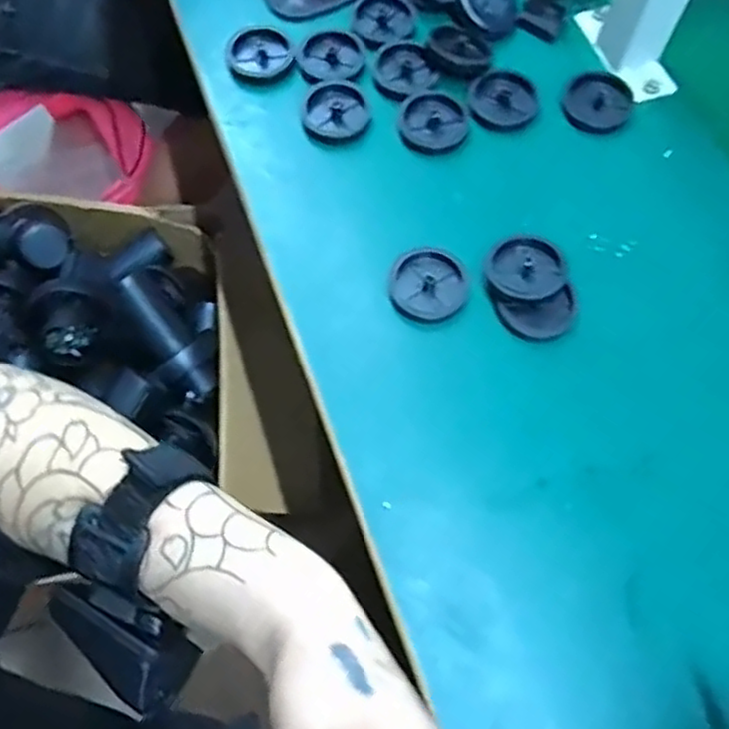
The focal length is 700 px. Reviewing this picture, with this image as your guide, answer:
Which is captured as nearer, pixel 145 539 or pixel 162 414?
pixel 145 539

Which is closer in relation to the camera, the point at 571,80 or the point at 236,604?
the point at 236,604

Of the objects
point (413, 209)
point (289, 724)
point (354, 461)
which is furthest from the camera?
point (413, 209)

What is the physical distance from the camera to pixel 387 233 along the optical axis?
19.61 inches

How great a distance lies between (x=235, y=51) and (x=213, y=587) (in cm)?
44.3

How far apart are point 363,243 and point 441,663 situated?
277mm

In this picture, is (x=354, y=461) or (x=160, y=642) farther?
(x=354, y=461)

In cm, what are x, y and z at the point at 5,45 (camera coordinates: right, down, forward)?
(-42.4, -37.7, 82.6)

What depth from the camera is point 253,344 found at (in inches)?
33.78

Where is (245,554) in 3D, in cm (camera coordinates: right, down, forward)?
(-4.4, 7.0, 25.9)

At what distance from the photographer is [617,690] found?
37.9cm

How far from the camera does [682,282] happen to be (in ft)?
1.576

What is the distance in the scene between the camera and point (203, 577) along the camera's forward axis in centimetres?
26.1

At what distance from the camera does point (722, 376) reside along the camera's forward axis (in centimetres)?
45.4

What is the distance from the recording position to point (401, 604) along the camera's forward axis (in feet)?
1.307

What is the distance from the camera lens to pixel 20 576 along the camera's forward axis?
1.000ft

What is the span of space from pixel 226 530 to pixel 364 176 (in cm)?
32.6

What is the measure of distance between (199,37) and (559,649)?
514mm

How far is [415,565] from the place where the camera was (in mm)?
407

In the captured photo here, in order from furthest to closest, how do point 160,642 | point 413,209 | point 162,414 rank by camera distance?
point 162,414 → point 413,209 → point 160,642

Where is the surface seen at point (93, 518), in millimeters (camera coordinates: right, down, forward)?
(-108, 62, 279)

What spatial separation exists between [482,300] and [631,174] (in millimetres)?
158

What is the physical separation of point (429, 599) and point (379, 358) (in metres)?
0.155
